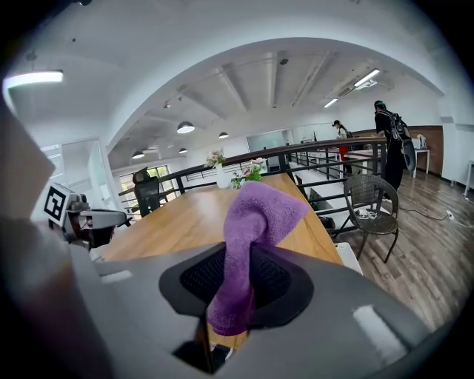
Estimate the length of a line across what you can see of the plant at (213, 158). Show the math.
Physical span ≈ 13.3 cm
Opposite edges: (206, 160), (223, 156)
Apparent span = √((223 − 206)² + (160 − 156)²) = 17 px
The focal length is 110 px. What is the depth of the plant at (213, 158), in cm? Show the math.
Distance = focal length × physical span / apparent span = 110 × 13.3 / 17 = 86.1 cm
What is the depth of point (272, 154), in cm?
98.9
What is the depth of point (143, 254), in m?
0.289
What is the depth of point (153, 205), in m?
1.171
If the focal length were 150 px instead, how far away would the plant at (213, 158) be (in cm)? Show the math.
Distance = focal length × physical span / apparent span = 150 × 13.3 / 17 = 117.4 cm
